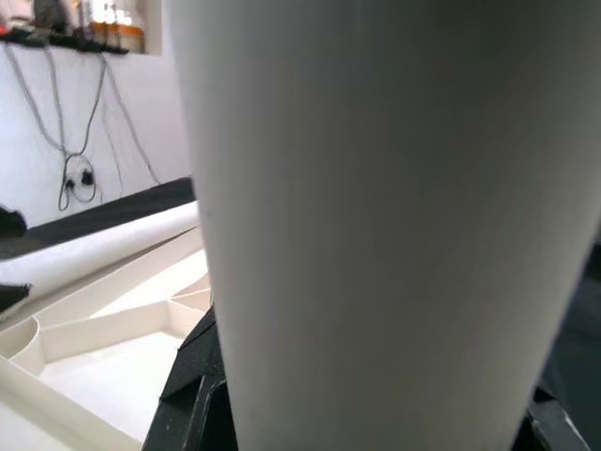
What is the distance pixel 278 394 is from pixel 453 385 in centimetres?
2.7

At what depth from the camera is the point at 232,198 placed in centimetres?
5.2

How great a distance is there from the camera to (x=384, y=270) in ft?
0.16

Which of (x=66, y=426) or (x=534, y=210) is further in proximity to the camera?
(x=66, y=426)

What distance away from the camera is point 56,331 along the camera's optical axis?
30.3 cm

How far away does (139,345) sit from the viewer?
13.25 inches

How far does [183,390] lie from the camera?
7.0 centimetres

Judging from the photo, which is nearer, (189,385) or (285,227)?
(285,227)

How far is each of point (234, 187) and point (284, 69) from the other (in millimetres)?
17

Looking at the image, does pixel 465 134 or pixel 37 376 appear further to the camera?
pixel 37 376

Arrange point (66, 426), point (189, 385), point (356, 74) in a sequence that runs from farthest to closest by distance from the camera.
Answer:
1. point (66, 426)
2. point (189, 385)
3. point (356, 74)

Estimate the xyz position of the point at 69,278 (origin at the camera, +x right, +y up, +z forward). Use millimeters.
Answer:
(-200, -46, 329)

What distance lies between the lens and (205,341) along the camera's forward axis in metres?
0.08

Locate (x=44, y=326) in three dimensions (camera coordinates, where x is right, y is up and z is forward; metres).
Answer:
(-0.205, -0.081, 0.305)

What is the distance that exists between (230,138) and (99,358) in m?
0.33

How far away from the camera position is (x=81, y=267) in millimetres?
342

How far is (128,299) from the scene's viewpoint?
14.91 inches

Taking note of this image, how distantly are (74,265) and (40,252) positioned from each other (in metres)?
0.03

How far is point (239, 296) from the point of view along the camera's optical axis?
58 millimetres

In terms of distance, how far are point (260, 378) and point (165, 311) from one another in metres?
0.32

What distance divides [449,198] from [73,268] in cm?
36.7

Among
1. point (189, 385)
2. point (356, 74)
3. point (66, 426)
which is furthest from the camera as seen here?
point (66, 426)

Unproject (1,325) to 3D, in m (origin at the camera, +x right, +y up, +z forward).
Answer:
(-0.227, -0.076, 0.289)
